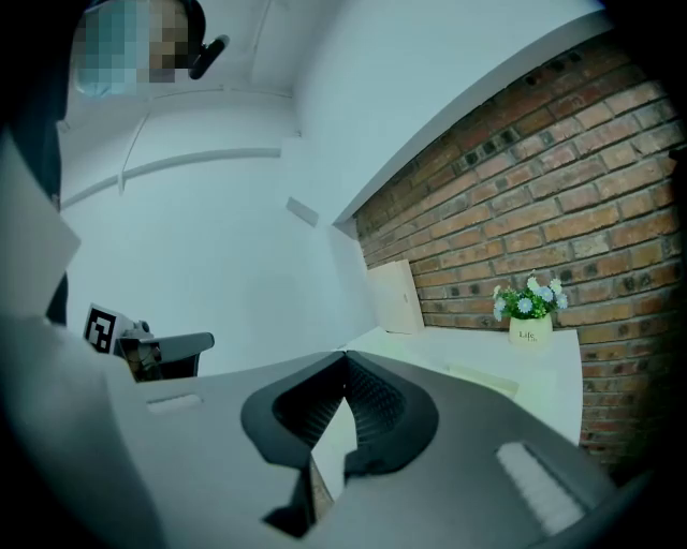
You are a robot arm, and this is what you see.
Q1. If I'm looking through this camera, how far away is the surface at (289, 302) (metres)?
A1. 0.883 metres

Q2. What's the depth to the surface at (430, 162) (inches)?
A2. 19.6 inches

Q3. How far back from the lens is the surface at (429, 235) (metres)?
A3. 0.586 metres

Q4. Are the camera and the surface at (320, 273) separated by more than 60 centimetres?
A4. Yep

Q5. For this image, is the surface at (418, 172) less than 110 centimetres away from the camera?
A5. Yep

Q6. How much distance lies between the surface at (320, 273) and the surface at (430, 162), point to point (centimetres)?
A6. 80.9 centimetres

